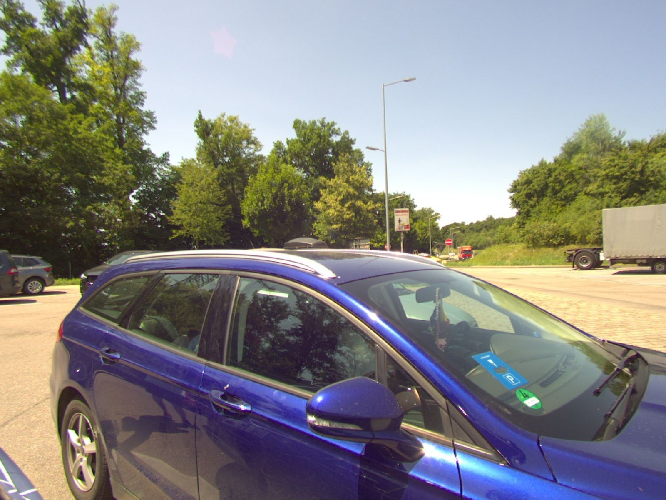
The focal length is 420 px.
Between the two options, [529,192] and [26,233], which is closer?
[26,233]

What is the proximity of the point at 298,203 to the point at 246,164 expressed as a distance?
60.0 ft

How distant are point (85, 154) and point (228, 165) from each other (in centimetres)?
1955

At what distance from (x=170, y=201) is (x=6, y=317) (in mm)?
30032

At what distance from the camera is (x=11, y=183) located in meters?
23.4

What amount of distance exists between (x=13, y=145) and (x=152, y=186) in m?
12.1

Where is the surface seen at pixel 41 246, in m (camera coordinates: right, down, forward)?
(-19.36, -0.26, 27.08)

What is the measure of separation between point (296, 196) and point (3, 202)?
19.6 metres

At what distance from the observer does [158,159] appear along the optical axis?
4301 centimetres

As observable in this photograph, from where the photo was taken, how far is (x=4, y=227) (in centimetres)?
2279

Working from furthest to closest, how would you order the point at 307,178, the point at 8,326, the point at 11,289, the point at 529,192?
the point at 307,178, the point at 529,192, the point at 11,289, the point at 8,326

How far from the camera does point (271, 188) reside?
3485cm

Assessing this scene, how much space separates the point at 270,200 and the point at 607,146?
3439 centimetres

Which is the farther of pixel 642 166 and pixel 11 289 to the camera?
pixel 642 166

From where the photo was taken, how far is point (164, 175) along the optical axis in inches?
1537

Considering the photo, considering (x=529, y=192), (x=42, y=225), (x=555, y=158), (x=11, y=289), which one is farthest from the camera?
(x=555, y=158)

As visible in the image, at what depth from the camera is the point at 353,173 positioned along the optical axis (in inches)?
982

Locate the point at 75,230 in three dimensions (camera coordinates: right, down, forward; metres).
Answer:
(-16.74, -1.22, 26.56)

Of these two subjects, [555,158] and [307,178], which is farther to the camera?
[307,178]

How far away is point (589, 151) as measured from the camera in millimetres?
43376

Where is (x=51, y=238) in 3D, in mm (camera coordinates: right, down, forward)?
(-19015, -765, 27604)

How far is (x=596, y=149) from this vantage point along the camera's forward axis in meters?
43.3

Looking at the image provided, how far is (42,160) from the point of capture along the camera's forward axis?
24.5 metres
